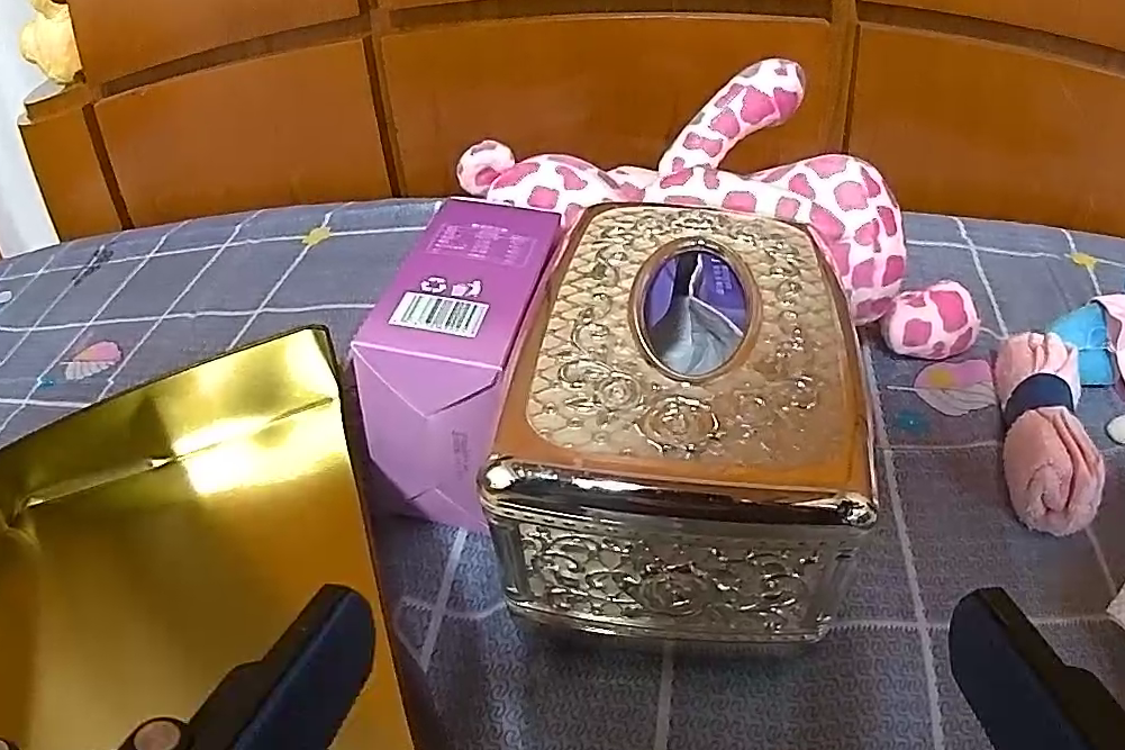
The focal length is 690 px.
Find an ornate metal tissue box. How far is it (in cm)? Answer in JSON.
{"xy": [676, 482], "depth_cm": 18.5}
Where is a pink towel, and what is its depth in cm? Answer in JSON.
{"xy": [1050, 457], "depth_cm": 27.6}
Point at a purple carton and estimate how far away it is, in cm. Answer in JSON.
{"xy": [432, 350], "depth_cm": 23.3}
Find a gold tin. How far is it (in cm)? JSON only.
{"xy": [138, 548], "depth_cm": 27.3}
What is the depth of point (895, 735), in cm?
21.9
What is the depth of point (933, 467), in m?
0.323
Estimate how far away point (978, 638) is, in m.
0.092
